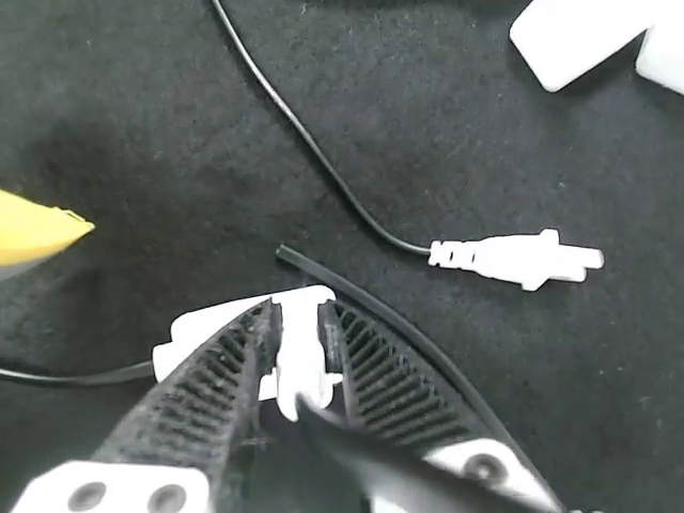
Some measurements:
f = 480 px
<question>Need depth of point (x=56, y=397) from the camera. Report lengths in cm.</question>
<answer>15.1 cm from the camera.</answer>
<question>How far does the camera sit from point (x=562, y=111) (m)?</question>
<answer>0.182 m or so.</answer>
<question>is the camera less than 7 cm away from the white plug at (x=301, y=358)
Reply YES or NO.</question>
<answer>NO</answer>
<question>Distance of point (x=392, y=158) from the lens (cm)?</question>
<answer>Depth: 17.2 cm.</answer>
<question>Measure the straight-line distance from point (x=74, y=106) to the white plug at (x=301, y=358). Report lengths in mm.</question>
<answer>Just about 116 mm.</answer>
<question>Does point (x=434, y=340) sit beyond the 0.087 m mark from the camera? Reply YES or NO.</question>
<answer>YES</answer>
